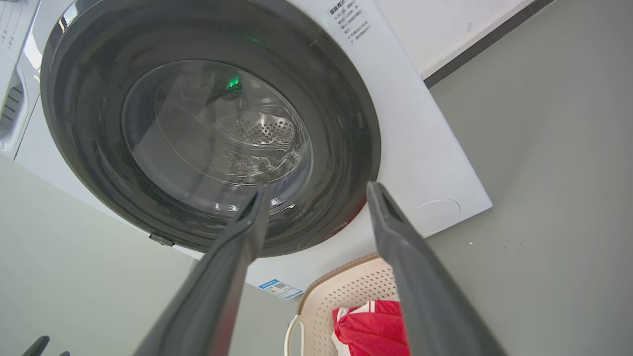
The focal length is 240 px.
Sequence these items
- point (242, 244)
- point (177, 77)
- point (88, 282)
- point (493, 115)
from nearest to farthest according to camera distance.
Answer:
point (242, 244) < point (177, 77) < point (493, 115) < point (88, 282)

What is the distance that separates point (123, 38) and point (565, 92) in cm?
89.5

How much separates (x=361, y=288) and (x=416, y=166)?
31.0cm

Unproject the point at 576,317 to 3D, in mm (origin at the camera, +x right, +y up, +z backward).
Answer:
(401, -218, -347)

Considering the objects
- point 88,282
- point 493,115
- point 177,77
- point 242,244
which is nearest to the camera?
point 242,244

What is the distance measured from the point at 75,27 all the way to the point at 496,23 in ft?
3.786

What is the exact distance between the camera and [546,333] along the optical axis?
0.362m

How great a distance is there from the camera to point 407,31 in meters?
0.869

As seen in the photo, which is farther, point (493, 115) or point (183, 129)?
point (493, 115)

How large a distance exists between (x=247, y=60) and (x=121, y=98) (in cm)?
20.4

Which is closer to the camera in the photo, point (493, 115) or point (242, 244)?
point (242, 244)

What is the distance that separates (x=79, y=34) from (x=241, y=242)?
0.359m

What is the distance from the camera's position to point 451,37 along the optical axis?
2.893ft

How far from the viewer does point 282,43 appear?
27.4 cm

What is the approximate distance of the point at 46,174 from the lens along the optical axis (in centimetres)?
43.3

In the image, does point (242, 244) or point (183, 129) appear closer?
point (242, 244)

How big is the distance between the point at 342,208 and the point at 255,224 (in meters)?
0.363

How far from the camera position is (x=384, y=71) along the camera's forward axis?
1.092 ft

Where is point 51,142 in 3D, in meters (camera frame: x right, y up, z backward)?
(-0.440, 0.054, -0.392)

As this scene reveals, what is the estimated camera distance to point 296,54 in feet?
0.923

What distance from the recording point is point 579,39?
0.624 m

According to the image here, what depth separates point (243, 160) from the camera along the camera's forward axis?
0.490m

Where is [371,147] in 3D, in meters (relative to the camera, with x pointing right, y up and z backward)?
(0.083, 0.040, -0.357)
